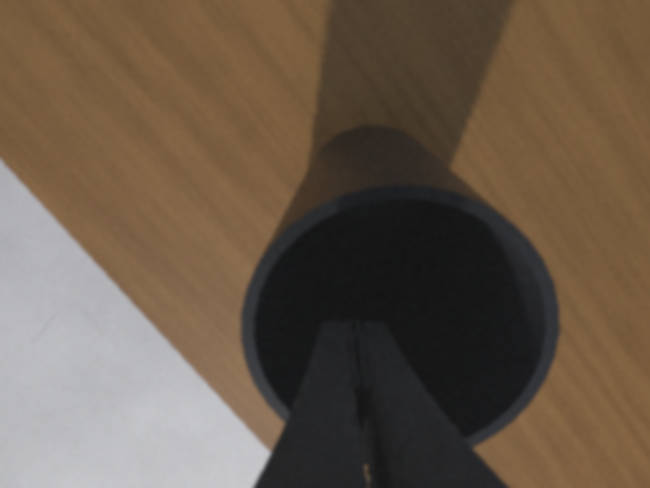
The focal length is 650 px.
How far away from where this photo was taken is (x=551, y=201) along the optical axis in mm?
241

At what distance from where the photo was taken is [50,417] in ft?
0.930

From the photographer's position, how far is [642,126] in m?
0.230

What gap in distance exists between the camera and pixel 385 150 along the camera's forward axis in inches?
6.91

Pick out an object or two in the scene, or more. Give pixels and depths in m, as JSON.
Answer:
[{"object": "cup", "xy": [404, 281], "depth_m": 0.221}]

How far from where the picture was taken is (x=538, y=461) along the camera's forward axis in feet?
0.942

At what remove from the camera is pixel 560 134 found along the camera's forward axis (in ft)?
0.758

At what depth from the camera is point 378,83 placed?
224mm

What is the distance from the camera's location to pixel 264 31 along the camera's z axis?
0.218 m
